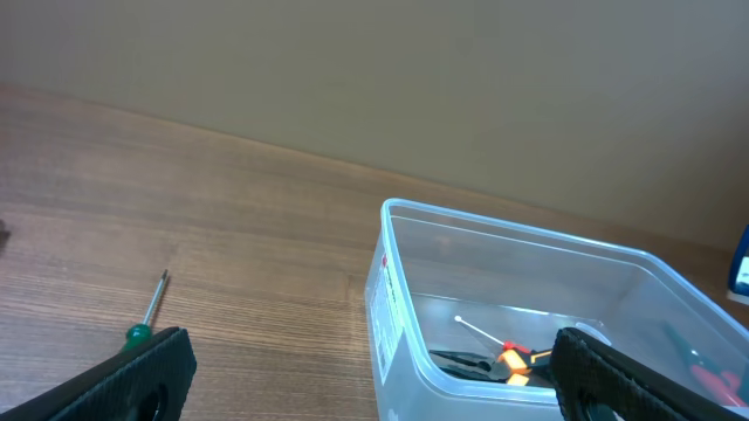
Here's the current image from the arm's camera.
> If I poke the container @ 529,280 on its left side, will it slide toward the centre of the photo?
no
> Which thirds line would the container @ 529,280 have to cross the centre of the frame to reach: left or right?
left
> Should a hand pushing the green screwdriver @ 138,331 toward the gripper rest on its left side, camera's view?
yes
